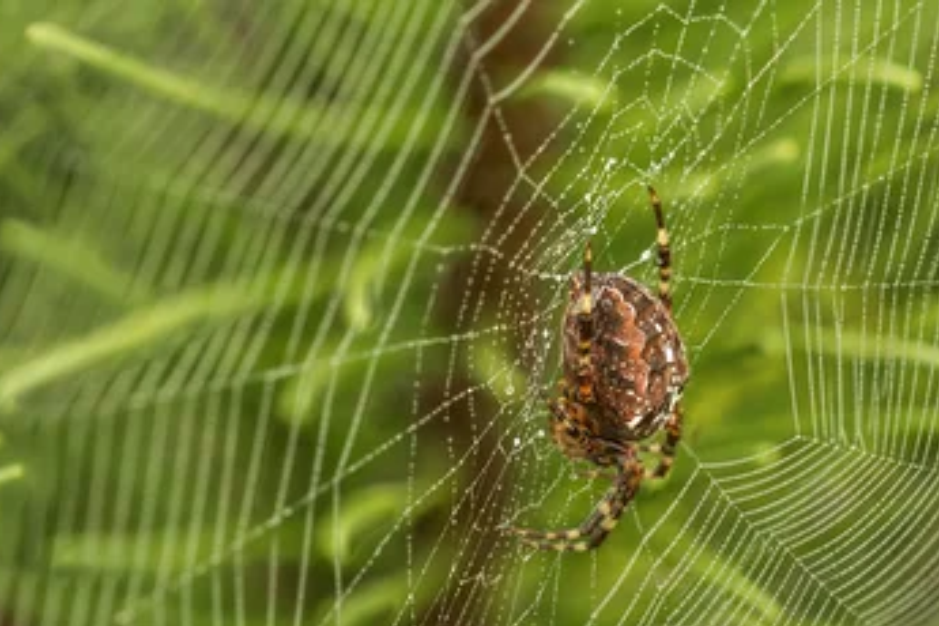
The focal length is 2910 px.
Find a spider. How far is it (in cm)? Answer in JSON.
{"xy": [616, 387], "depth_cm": 20.5}
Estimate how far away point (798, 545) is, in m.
0.215
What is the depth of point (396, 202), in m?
0.194
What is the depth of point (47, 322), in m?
0.208
